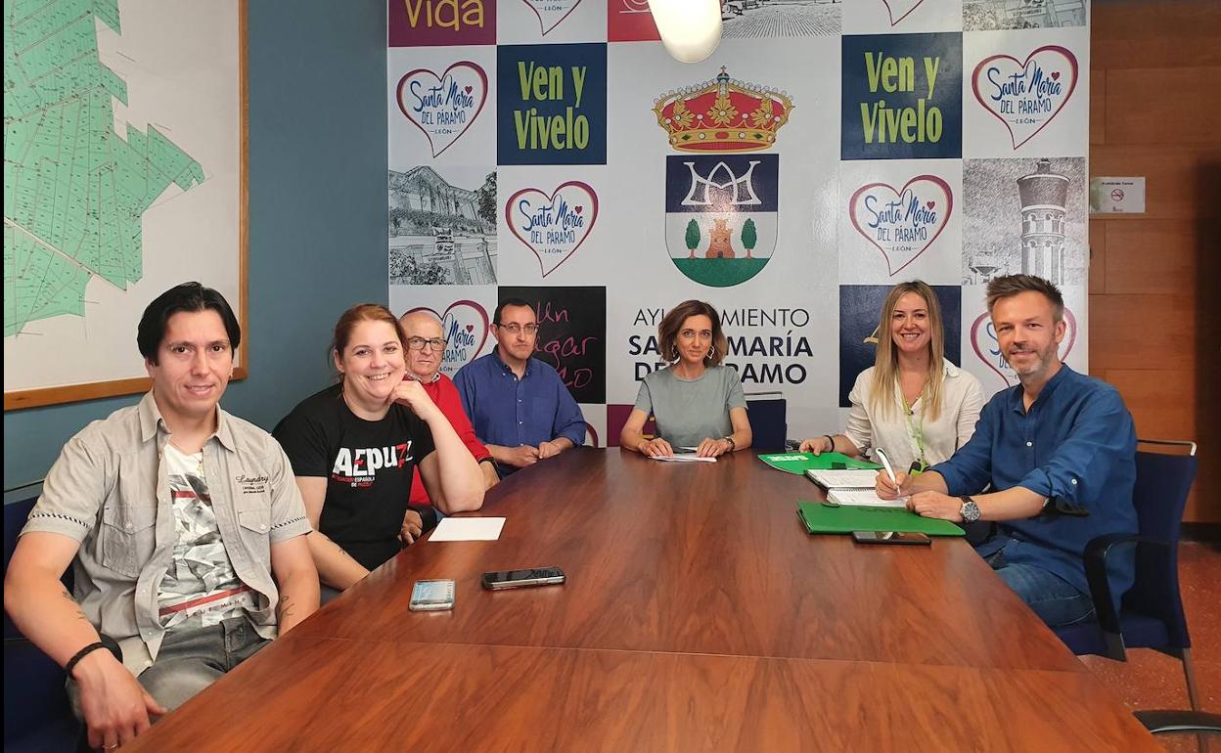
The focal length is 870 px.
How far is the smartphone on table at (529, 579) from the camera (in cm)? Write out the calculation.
Edges: (481, 582), (565, 574)
Physical span ≈ 15.6 cm
Apparent span = sqrt((565 - 481)^2 + (582 - 574)^2) = 84 px
Distance from the camera = focal length * physical span / apparent span = 870 * 15.6 / 84 = 161.6 cm
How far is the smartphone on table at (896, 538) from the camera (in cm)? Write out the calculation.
Edges: (852, 537), (931, 539)
Physical span ≈ 17.4 cm
Apparent span = sqrt((931 - 852)^2 + (539 - 537)^2) = 79 px
Distance from the camera = focal length * physical span / apparent span = 870 * 17.4 / 79 = 191.6 cm
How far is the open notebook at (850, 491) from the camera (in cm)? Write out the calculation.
Edges: (807, 471), (904, 507)
Physical span ≈ 29.8 cm
Apparent span = sqrt((904 - 807)^2 + (507 - 471)^2) = 103 px
Distance from the camera = focal length * physical span / apparent span = 870 * 29.8 / 103 = 251.7 cm
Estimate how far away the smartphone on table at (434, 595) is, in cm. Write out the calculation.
Edges: (410, 596), (455, 596)
Physical span ≈ 7.7 cm
Apparent span = 455 - 410 = 45 px
Distance from the camera = focal length * physical span / apparent span = 870 * 7.7 / 45 = 148.9 cm
